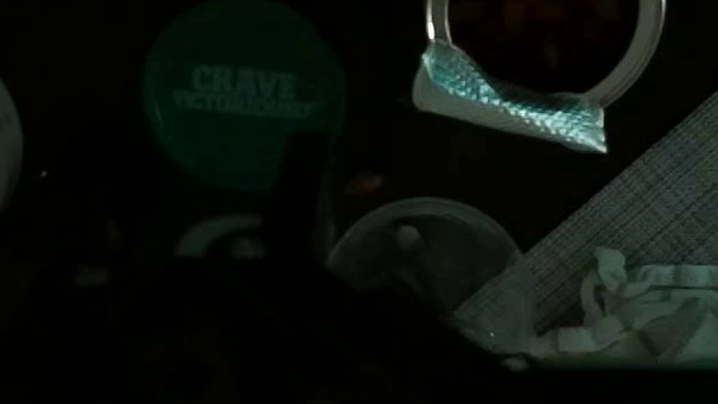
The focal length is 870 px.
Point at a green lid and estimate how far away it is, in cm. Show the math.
Location: (243, 93)
Edge pixels: (165, 152), (310, 25)
Span in pixels = √((310 - 165)² + (152 - 25)²) = 193 px
Real span ≈ 8.6 cm
Distance = focal length · real span / span in pixels = 870 · 8.6 / 193 = 38.8 cm
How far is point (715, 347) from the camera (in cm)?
38.0
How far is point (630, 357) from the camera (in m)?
0.392
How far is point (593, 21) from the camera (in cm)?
33.1
